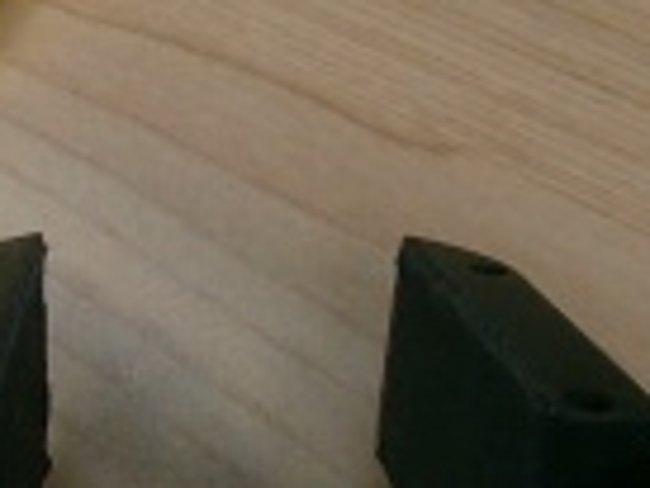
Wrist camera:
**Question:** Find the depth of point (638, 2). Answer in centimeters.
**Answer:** Roughly 15 centimeters.

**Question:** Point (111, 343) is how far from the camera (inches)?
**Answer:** Roughly 5 inches.

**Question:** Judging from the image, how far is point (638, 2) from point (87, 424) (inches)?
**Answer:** Roughly 4 inches.

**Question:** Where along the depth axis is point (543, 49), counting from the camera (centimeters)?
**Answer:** Roughly 15 centimeters.

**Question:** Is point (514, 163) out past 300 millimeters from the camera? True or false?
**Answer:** False.

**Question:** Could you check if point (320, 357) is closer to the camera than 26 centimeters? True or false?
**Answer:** True.

